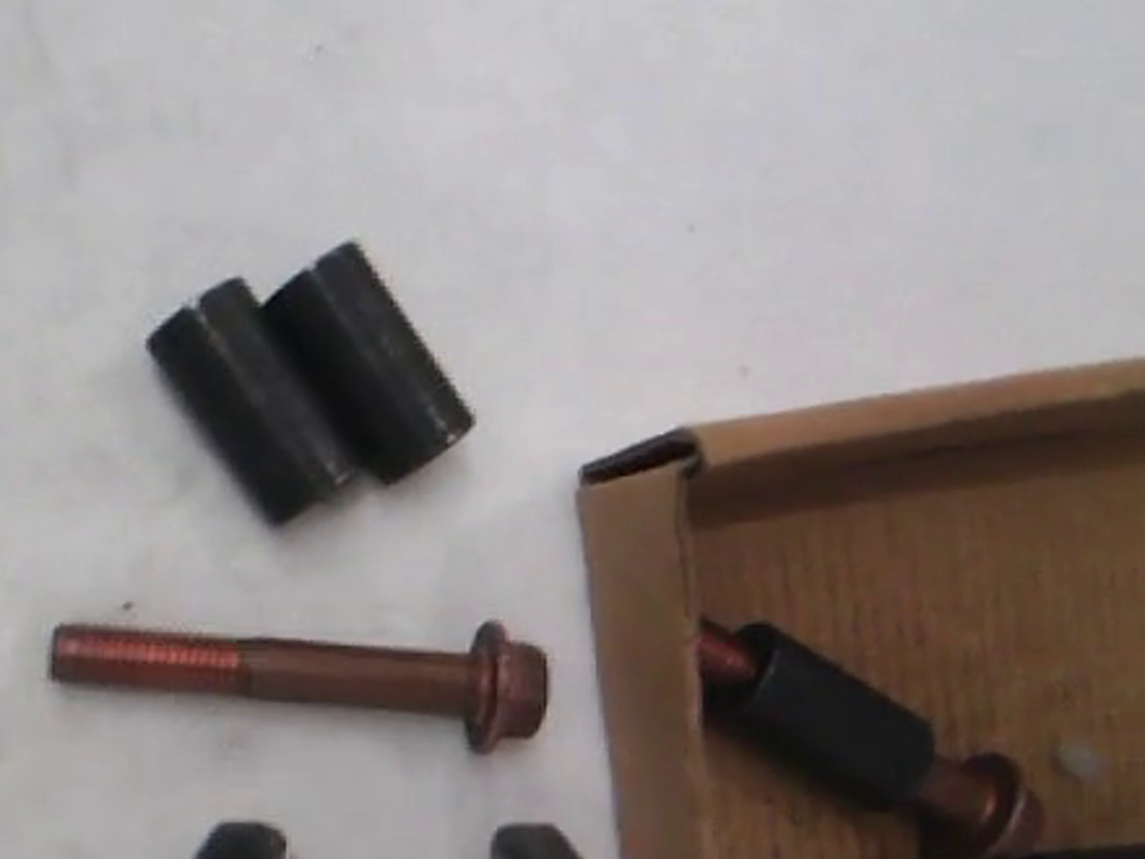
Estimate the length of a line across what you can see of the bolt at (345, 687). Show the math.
True size: about 6.9 cm
Edges: (92, 687), (545, 687)
Size in the image = 545 - 92 = 453 px
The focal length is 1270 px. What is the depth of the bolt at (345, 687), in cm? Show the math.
Distance = focal length * true size / size in the image = 1270 * 6.9 / 453 = 19.3 cm
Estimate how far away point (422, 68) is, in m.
0.212
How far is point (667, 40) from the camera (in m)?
0.224
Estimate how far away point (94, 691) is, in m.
0.194
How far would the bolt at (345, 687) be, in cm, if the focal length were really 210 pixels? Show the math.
Distance = focal length * true size / size in the image = 210 * 6.9 / 453 = 3.2 cm
